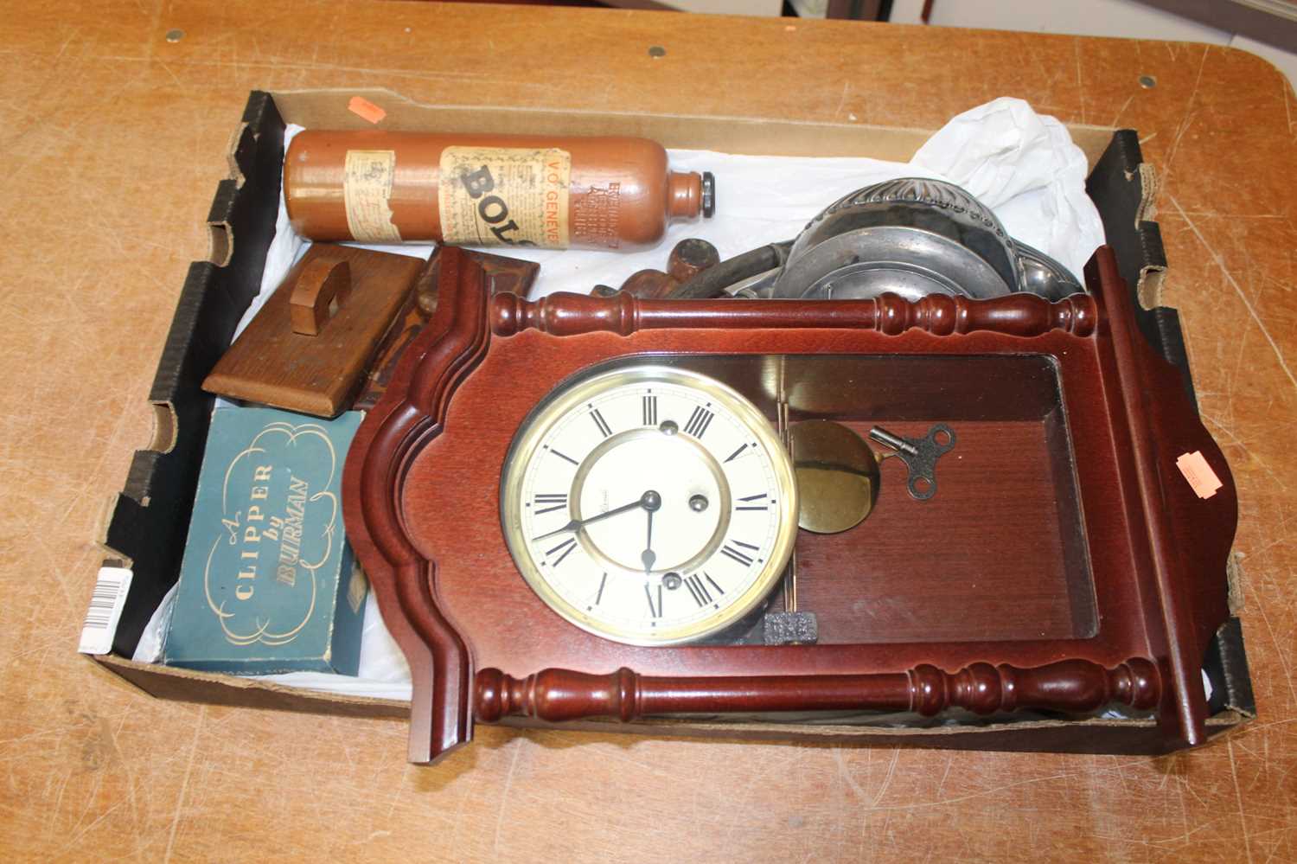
gripper aperture needed for the stoneware bottle at (487, 188)?
[1] 5 centimeters
[2] 3 centimeters
[3] 7 centimeters
Answer: 3
Would a 9 centimeters slot accommodate the clock dial at (648, 503) widthwise?
[1] No
[2] Yes
Answer: 1
The cardboard box at (235, 285) is how far from the camera?
[1] 36 centimeters
[2] 59 centimeters
[3] 97 centimeters
Answer: 3
How long does the clock case at (889, 591) measure from end to end?
[1] 48 centimeters
[2] 26 centimeters
[3] 87 centimeters
Answer: 1
